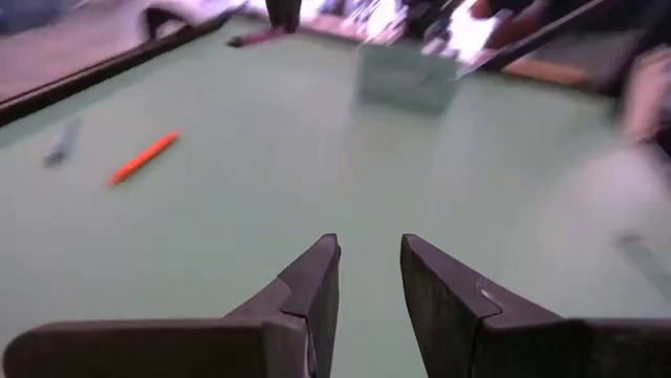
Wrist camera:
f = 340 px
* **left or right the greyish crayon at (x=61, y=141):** left
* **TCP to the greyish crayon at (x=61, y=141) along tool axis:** 21.4 centimeters
